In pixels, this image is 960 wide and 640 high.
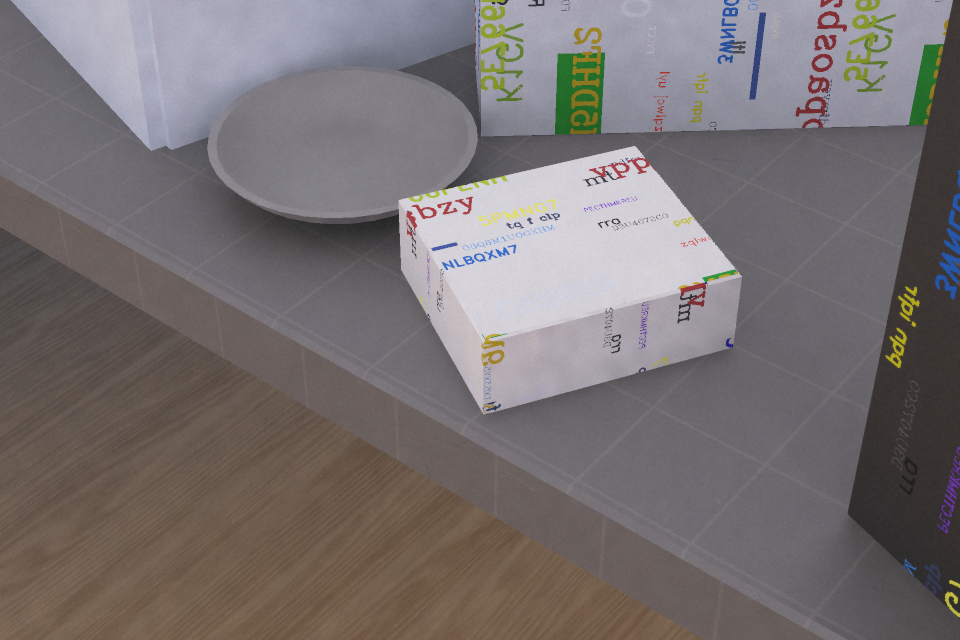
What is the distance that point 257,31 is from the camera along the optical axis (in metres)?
0.58

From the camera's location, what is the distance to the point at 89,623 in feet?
3.94

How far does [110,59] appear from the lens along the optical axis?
0.58 m

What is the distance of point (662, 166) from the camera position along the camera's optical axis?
22.66 inches

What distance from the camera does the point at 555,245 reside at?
494 mm

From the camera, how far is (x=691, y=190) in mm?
565

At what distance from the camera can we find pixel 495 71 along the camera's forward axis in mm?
571

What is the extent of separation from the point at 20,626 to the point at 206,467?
197mm

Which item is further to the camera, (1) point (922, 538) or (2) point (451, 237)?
(2) point (451, 237)

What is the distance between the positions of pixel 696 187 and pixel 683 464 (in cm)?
13.3

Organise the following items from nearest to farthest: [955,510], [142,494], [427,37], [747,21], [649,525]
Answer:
[955,510] → [649,525] → [747,21] → [427,37] → [142,494]

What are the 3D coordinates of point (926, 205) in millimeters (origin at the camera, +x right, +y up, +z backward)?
(101, 26, -378)

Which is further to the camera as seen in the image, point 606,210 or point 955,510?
point 606,210

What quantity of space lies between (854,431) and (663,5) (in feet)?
0.55

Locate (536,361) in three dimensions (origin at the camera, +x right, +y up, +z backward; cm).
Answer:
(1.6, -1.2, -47.4)

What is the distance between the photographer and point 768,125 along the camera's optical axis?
1.939 feet

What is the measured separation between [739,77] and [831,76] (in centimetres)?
3.2
